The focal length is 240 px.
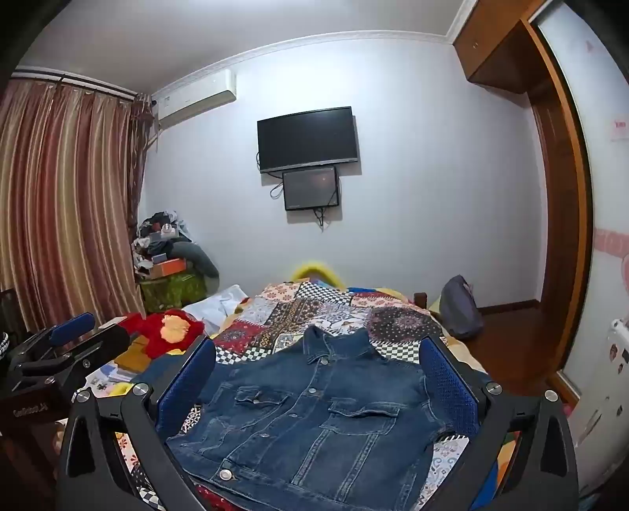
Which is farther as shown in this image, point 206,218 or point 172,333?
point 206,218

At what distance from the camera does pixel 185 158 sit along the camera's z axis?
6.168ft

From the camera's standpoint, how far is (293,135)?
1.645 metres

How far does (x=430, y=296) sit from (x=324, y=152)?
1397mm

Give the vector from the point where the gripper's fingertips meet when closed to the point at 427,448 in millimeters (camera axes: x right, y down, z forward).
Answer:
(165, 239, 127)

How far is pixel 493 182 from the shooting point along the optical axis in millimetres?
1510

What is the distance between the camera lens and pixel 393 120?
155.3cm

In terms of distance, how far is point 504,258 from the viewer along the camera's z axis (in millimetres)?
1622

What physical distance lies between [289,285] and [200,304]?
1.757 ft

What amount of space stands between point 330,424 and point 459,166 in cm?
192.8

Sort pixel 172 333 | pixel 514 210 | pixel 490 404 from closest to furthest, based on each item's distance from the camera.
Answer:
pixel 490 404 → pixel 172 333 → pixel 514 210

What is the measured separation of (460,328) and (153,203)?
297.6 centimetres

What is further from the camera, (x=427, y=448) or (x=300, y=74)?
(x=300, y=74)

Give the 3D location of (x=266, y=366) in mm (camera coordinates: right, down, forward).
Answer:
(-137, 273, 603)

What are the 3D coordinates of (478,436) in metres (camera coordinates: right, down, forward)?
(0.045, 0.047, 0.043)

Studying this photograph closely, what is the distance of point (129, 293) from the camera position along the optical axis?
1.568 m

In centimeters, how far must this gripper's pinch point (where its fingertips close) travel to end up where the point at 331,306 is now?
85.8

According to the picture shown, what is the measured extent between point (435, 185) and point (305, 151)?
102.1 cm

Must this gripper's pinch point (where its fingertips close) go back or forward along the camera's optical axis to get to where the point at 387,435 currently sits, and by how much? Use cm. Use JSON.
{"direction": "forward", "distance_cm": 15.9}

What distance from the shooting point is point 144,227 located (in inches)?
72.02

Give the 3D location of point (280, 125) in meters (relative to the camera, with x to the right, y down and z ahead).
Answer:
(-0.281, -1.086, 1.639)

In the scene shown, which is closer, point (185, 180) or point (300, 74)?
point (300, 74)

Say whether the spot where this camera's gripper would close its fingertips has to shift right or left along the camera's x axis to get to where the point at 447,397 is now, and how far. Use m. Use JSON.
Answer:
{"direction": "right", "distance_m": 0.051}

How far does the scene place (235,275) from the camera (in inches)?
80.45

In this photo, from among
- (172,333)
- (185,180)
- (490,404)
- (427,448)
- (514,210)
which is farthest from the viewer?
(185,180)

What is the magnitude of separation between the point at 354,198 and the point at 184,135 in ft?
5.703

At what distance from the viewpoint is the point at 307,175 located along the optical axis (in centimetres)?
169.4
